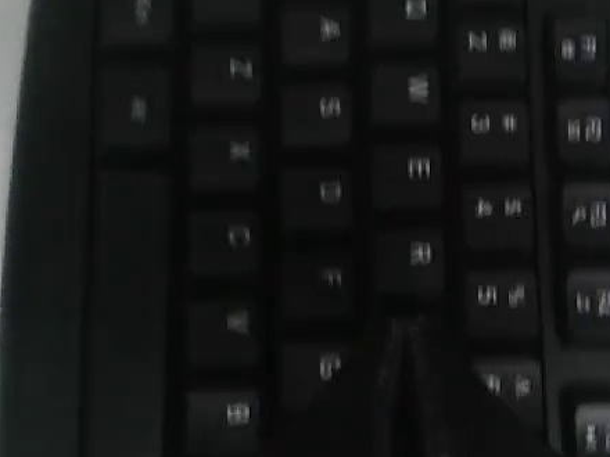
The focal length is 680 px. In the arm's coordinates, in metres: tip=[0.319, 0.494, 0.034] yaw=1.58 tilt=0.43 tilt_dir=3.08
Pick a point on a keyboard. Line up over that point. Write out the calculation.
Keyboard: pixel (329, 110)
Spot straight below the gripper: (397, 383)
Gap right in the picture ≈ -0.015 m
Gap up in the picture ≈ 0.057 m
Picture right, in the arm's axes = (cos(yaw), sin(yaw)) = (cos(1.58), sin(1.58)) = (-0.009, 1.000)
Picture up, in the arm's axes = (-sin(yaw), cos(yaw)) = (-1.000, -0.009)
Move = gap right × picture right + gap up × picture up = -0.015 × (-0.009, 1.000) + 0.057 × (-1.000, -0.009) = (-0.057, -0.016) m
New position = tip + move = (0.319, 0.494) + (-0.057, -0.016) = (0.262, 0.478) m
Distance to move = √((-0.057)² + (-0.016)²) = 0.059 m
Lined up before the move (within 0.02 m)? 0.059 ≥ 0.02, so no
